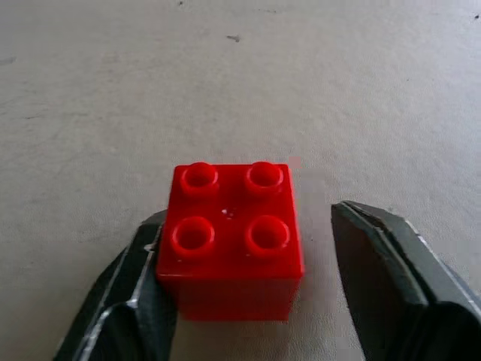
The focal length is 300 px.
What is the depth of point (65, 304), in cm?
9.1
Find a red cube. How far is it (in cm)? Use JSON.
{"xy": [231, 265], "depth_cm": 6.7}
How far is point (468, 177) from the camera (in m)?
0.114
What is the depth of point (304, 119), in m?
0.133
